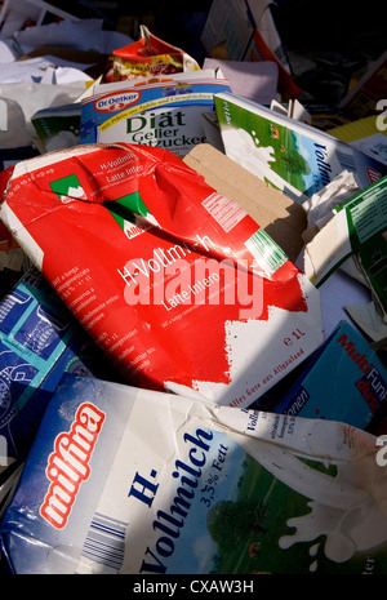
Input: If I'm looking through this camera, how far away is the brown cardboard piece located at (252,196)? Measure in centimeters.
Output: 65.6
